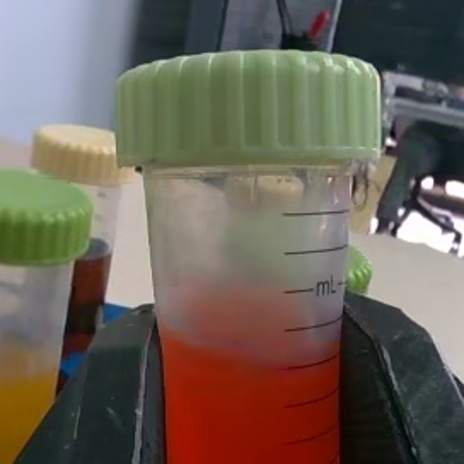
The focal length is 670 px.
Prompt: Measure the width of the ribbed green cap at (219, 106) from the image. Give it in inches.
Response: ~0.5 inches

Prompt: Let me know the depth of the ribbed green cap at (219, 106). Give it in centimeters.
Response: ~7.4 centimeters

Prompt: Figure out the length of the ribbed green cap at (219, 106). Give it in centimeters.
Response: ~3.2 centimeters

